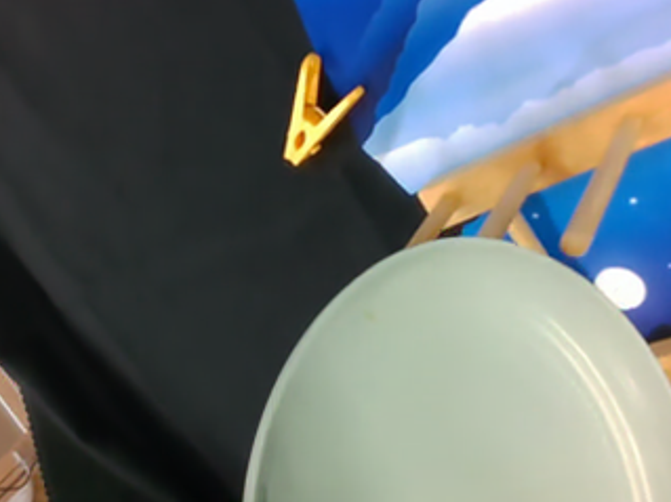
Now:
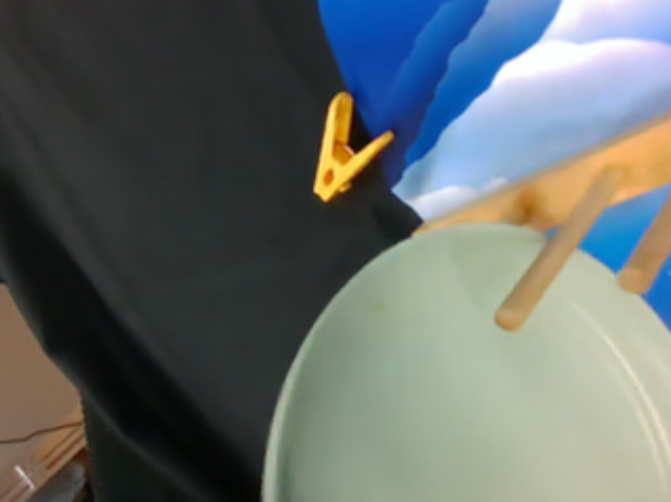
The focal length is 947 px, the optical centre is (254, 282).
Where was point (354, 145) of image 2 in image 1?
[324, 106]
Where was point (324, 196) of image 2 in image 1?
[295, 160]
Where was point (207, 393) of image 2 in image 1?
[166, 390]
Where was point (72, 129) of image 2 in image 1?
[27, 122]
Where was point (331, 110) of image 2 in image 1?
[301, 72]
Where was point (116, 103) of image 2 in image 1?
[75, 91]
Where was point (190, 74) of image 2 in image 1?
[154, 52]
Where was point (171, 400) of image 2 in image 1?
[127, 402]
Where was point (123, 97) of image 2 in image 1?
[82, 83]
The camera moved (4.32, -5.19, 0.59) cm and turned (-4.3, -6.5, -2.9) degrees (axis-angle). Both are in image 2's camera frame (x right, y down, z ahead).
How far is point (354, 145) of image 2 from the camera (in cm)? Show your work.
Match in image 1: (324, 106)
Lens distortion: small
With the camera's turn undone = (324, 106) rotated by (4.3, 6.5, 2.9) degrees = (447, 35)
Parallax in y = 35 - 145 = -110 px
Pixels from centre = 35 - 282 = -247 px
Depth = (focal length * move down - pixels from centre * move ahead) / parallax = (947 * (-5.19) - (-247) * 0.59) / (-110) = (-4914.93 - (-145.73)) / (-110) = -4769.2 / (-110) = 43.4 cm
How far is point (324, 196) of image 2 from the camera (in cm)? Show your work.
Match in image 1: (295, 160)
Lens distortion: small
With the camera's turn undone = (295, 160) rotated by (4.3, 6.5, 2.9) degrees = (413, 90)
Parallax in y = 90 - 196 = -106 px
Pixels from centre = 90 - 282 = -192 px
Depth = (focal length * move down - pixels from centre * move ahead) / parallax = (947 * (-5.19) - (-192) * 0.59) / (-106) = (-4914.93 - (-113.28)) / (-106) = -4801.65 / (-106) = 45.3 cm
